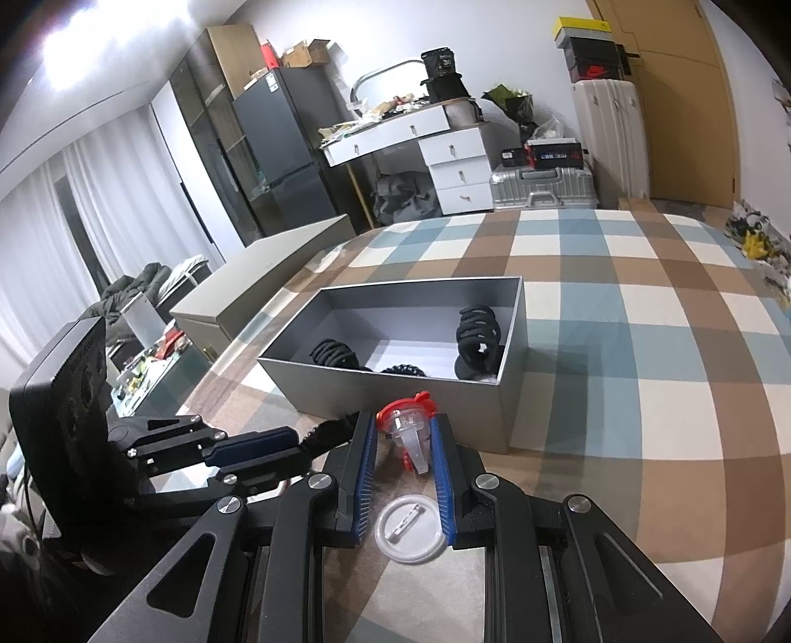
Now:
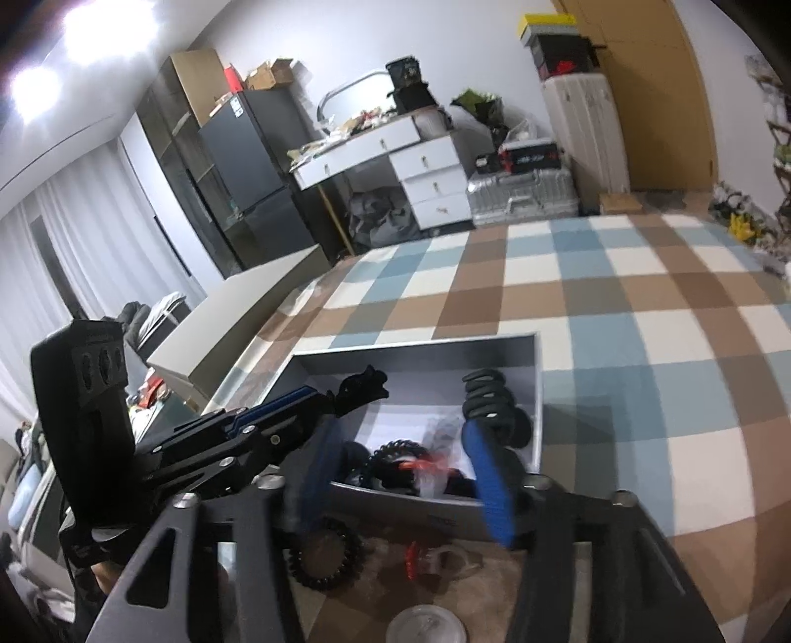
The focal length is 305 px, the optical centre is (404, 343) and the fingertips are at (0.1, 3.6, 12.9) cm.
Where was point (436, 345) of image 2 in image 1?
[441, 282]
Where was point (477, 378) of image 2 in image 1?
[471, 311]
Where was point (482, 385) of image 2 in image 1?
[474, 314]
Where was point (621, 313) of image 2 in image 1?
[608, 283]
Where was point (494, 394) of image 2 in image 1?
[484, 322]
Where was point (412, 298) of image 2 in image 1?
[429, 261]
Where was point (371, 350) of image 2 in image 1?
[388, 285]
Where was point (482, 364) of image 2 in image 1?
[477, 301]
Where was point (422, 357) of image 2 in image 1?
[430, 294]
